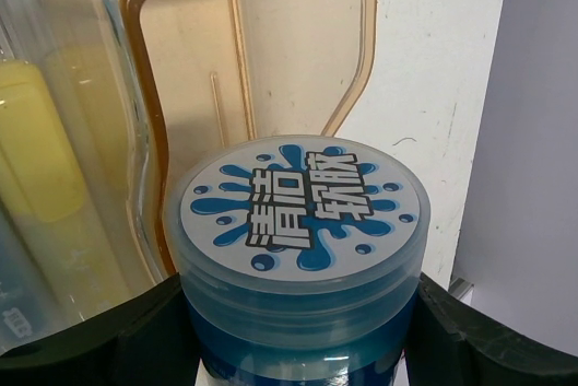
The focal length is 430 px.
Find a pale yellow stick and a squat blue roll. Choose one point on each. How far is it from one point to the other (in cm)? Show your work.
Pale yellow stick: pixel (27, 133), depth ~ 11.8 cm
Squat blue roll: pixel (301, 276), depth ~ 8.7 cm
Difference in the image plane ~ 8.5 cm
Depth difference = 11.8 - 8.7 = 3.1 cm
Total distance = sqrt(difference in the image plane**2 + depth difference**2) = sqrt(8.5**2 + 3.1**2) = 9.0 cm
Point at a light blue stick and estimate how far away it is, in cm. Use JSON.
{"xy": [0, 276], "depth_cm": 13.2}
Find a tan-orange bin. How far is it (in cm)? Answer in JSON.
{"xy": [262, 57], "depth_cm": 18.6}
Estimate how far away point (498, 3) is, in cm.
32.0
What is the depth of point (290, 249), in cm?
9.2
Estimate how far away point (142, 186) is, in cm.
16.9
